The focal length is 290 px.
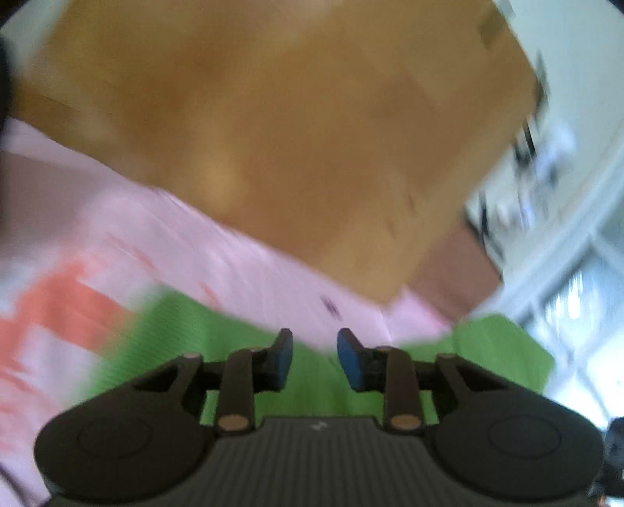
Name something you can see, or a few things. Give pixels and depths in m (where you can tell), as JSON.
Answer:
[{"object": "wooden table", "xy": [293, 137], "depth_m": 0.382}, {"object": "green cloth", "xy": [234, 343]}, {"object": "pink sheet", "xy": [176, 242], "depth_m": 0.281}]

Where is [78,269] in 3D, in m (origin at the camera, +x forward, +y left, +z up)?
(0.163, 0.178, 0.002)

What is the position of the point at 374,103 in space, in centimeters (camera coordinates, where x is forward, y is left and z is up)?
(37.2, -8.3, 24.8)

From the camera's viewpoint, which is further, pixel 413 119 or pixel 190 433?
pixel 413 119

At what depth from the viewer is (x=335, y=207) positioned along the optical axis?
46.1cm

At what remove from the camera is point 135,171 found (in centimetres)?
34.8

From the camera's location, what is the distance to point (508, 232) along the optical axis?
1.925 ft

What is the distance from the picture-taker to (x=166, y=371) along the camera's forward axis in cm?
8.3

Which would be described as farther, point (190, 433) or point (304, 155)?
point (304, 155)

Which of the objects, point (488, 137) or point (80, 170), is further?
point (488, 137)

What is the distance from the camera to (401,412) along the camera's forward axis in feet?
0.209

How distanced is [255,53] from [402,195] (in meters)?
0.328

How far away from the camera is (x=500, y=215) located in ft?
1.803

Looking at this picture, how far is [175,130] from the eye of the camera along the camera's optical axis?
334mm

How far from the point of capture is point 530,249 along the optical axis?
0.644m

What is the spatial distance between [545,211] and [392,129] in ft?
1.685

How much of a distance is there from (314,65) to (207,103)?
15.3 cm

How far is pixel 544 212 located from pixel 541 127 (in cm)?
24.0
